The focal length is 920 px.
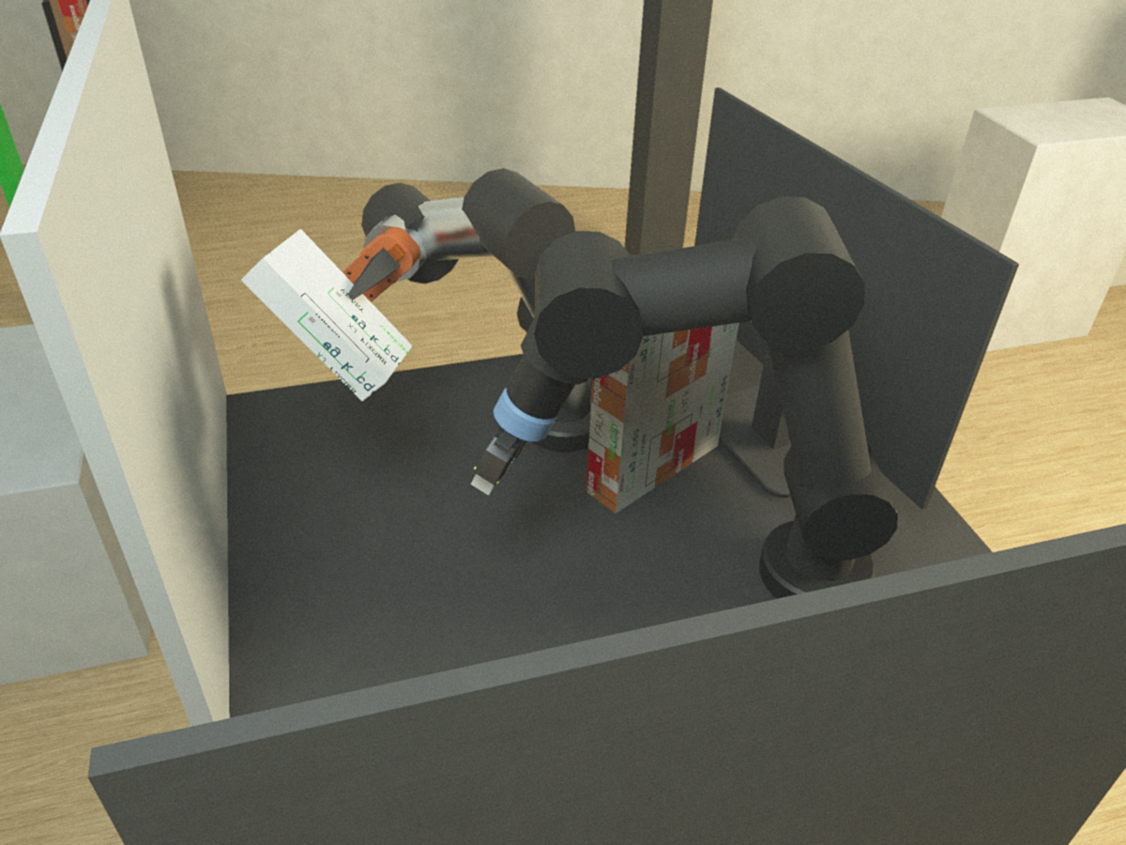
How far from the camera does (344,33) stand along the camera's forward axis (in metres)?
3.234

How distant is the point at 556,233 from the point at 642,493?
36.7 centimetres

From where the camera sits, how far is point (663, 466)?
123.0cm

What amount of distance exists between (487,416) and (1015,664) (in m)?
0.779

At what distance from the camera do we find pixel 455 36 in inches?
127.07

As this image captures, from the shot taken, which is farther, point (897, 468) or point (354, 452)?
point (354, 452)

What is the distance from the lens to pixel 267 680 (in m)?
0.988

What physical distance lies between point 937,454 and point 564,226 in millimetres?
497

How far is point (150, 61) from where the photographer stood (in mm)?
3317

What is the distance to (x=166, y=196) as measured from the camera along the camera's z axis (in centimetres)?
109.1

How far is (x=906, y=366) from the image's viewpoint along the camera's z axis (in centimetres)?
105.1

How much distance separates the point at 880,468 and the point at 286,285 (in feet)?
2.386

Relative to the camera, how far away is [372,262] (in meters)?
1.041

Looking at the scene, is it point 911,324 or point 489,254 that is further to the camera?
point 489,254

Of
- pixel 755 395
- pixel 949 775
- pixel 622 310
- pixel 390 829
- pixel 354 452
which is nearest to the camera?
pixel 390 829

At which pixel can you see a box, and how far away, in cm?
(328, 314), 97.2 cm

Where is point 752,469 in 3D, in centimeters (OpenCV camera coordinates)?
(25.8, 6.5, 126.0)

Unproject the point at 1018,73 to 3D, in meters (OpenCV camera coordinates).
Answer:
(1.600, -1.224, 3.245)
